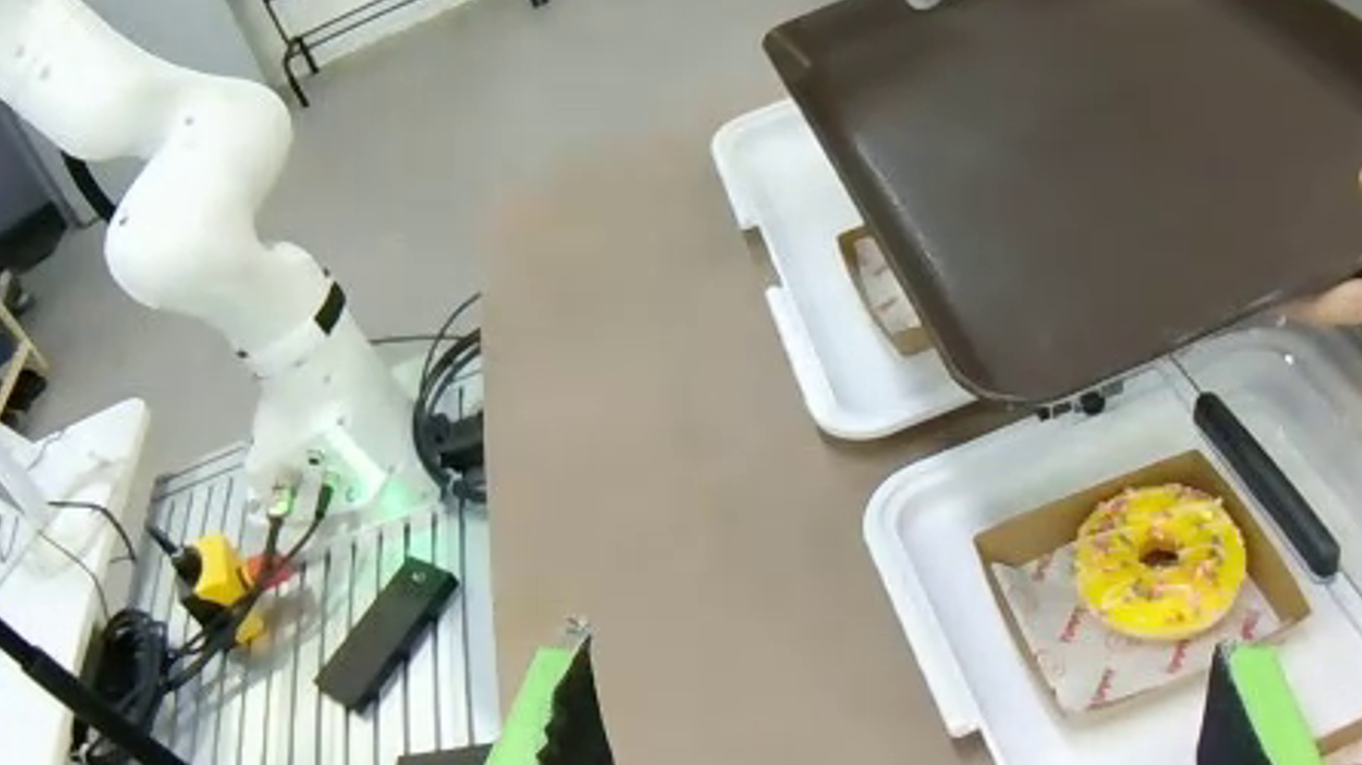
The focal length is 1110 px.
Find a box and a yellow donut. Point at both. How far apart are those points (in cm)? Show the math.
Box: at (1127, 665), depth ≈ 55.6 cm
Yellow donut: at (1161, 555), depth ≈ 58.0 cm
Difference across the image ≈ 5.9 cm
Depth difference = 58.0 − 55.6 = 2.4 cm
Straight-line distance = √(difference across the image² + depth difference²) = √(5.9² + 2.4²) = 6.4 cm
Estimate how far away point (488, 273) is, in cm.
99.9
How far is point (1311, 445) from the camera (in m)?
0.63
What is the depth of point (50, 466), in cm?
107.0
